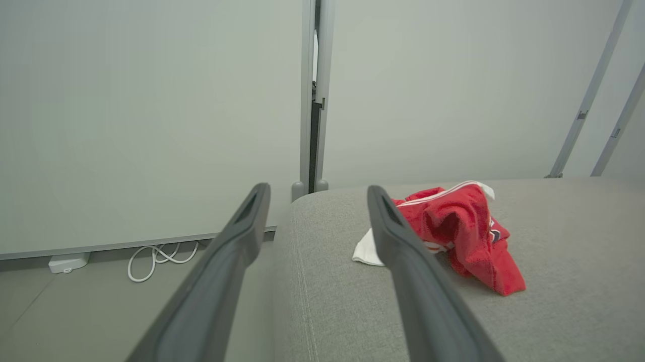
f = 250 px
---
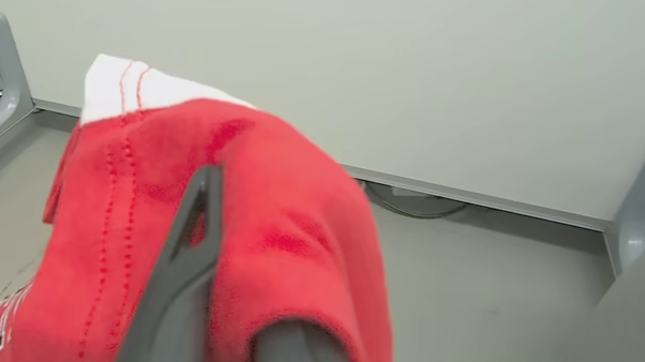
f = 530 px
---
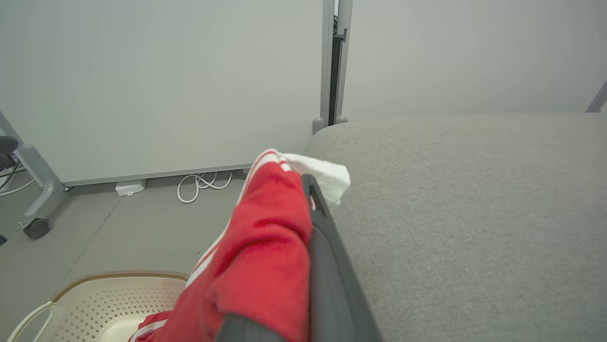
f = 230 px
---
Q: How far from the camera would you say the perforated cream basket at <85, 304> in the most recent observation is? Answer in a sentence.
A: Measured from the camera, the perforated cream basket at <85, 304> in the most recent observation is 43.6 cm away.
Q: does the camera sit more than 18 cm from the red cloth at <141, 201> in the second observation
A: nope
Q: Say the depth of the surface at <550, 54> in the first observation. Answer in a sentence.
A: In camera coordinates, the surface at <550, 54> in the first observation has a depth of 77.6 cm.
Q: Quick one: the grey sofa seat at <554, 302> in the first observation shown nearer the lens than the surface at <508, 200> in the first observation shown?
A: yep
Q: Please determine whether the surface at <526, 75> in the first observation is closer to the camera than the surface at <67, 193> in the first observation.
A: nope
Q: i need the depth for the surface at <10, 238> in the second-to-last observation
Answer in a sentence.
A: The surface at <10, 238> in the second-to-last observation lies at roughly 71.8 cm from the camera.
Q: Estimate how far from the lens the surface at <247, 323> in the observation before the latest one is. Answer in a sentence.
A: The camera sees the surface at <247, 323> in the observation before the latest one at a depth of 6.2 cm.
